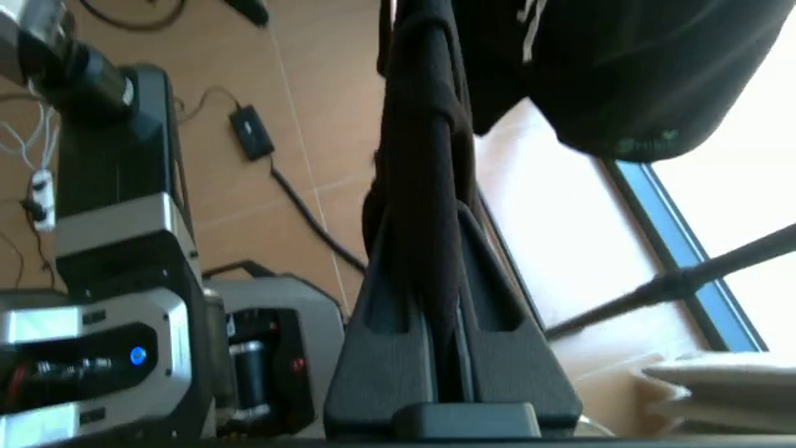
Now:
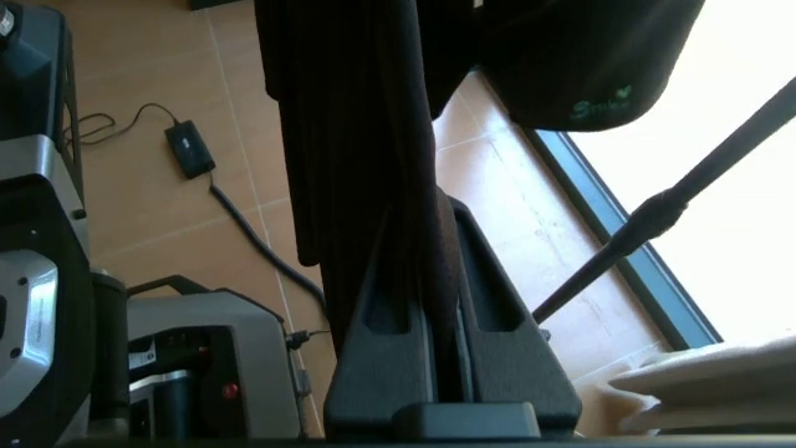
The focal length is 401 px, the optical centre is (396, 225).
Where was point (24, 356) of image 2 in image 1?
[173, 374]
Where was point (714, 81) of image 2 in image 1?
[790, 76]
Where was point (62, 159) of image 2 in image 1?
[177, 207]
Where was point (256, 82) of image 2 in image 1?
[309, 60]
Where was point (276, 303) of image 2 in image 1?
[332, 281]
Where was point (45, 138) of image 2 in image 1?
[166, 195]
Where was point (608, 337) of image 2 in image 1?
[644, 329]
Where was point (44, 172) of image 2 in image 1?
[168, 226]
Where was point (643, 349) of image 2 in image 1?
[679, 342]
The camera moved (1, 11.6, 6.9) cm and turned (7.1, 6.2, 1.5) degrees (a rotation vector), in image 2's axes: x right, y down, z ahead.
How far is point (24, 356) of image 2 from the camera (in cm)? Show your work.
In image 1: (173, 374)
Lens distortion: small
Corrected for the turn = (173, 374) rotated by (-7.1, -6.2, -1.5) degrees = (101, 455)
Parallax in y = 455 - 356 = 99 px
Pixels from centre = 455 - 225 = 230 px
Depth = (focal length × move down - pixels from centre × move ahead) / parallax = (401 × 11.6 - 230 × 6.9) / 99 = (4651.6 - 1587) / 99 = 3064.6 / 99 = 31.0 cm
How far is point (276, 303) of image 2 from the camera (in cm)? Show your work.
In image 1: (332, 281)
Lens distortion: small
Corrected for the turn = (332, 281) rotated by (-7.1, -6.2, -1.5) degrees = (286, 337)
Parallax in y = 337 - 303 = 34 px
Pixels from centre = 337 - 225 = 112 px
Depth = (focal length × move down - pixels from centre × move ahead) / parallax = (401 × 11.6 - 112 × 6.9) / 34 = (4651.6 - 772.8) / 34 = 3878.8 / 34 = 114.1 cm
